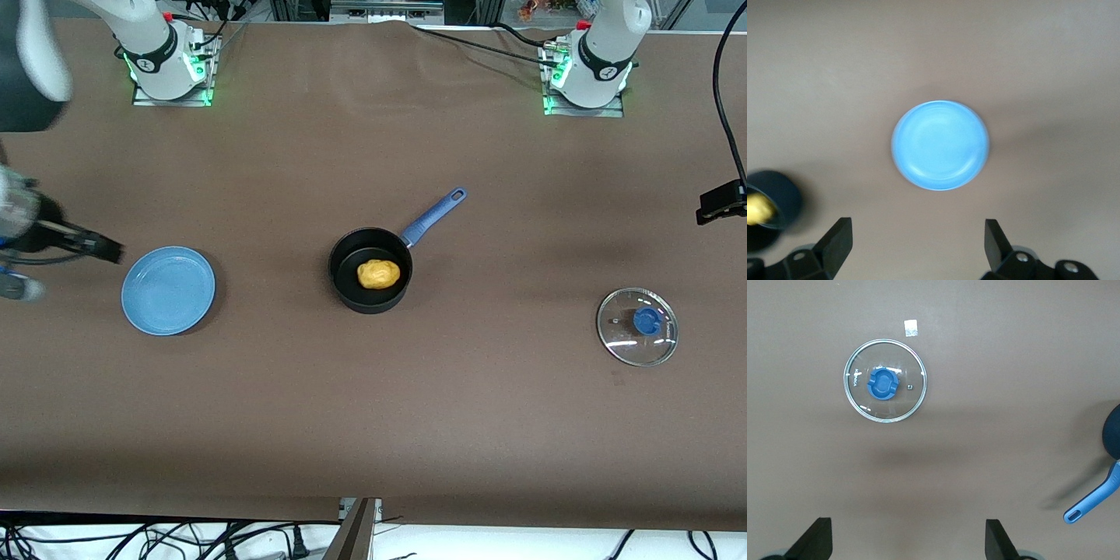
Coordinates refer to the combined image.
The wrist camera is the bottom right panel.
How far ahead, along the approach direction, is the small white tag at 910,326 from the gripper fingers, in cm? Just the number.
37.8
